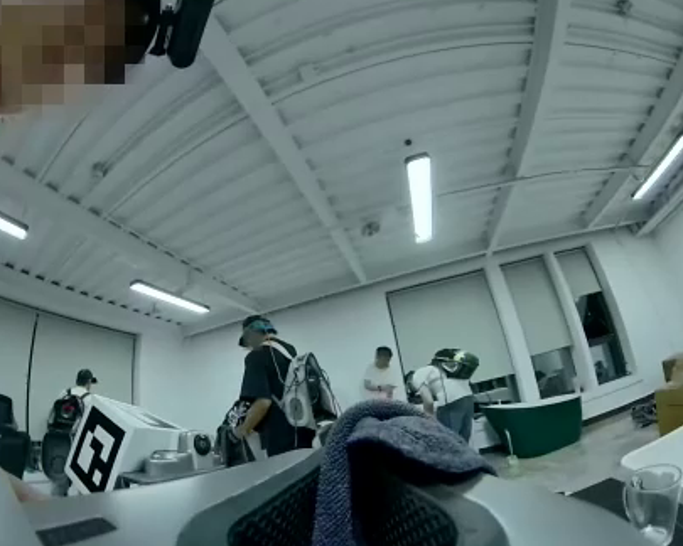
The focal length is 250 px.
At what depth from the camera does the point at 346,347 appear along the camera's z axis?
3.748 m

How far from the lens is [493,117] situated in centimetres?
189.2

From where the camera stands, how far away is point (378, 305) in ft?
12.773

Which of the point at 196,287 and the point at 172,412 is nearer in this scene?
the point at 196,287

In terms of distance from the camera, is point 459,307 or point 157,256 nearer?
point 157,256

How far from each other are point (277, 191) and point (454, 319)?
2.900m

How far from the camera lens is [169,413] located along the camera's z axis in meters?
3.856

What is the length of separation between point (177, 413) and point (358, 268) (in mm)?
4446

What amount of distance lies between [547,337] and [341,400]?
10.492 feet

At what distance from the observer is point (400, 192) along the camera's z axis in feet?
8.710

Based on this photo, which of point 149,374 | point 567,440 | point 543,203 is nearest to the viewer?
point 567,440

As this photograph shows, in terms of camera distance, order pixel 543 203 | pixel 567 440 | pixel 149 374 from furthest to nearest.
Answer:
1. pixel 149 374
2. pixel 543 203
3. pixel 567 440

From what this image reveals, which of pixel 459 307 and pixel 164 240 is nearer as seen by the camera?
pixel 164 240

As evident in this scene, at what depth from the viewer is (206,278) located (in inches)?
130.40

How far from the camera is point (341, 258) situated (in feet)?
11.793

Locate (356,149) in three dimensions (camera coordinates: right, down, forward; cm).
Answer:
(12.3, -105.3, 212.5)

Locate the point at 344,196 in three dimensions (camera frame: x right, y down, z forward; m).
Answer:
(0.032, -0.778, 2.598)

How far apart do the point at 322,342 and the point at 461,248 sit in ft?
8.431

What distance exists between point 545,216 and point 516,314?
1.513 metres

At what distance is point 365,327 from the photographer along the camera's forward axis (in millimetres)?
3803

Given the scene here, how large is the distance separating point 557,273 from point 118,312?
7.127m

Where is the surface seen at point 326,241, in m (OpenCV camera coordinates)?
(-0.189, -0.391, 3.217)

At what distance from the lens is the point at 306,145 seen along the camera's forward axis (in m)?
2.024
